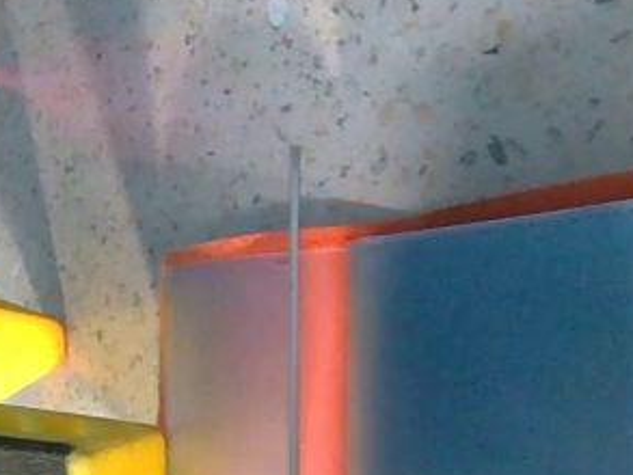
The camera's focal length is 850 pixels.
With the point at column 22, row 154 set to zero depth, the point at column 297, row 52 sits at -13.9 centimeters.
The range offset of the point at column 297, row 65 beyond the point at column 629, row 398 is 7.8 centimeters.
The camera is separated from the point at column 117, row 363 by 23.9 centimeters.
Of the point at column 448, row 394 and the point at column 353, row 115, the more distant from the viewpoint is the point at column 353, row 115.
